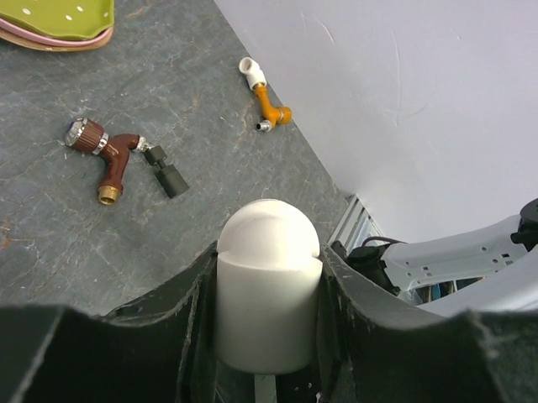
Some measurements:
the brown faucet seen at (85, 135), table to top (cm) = 3.8
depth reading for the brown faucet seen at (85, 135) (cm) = 36.4
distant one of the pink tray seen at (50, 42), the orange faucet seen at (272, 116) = orange faucet
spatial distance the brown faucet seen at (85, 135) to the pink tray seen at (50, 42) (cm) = 11.9
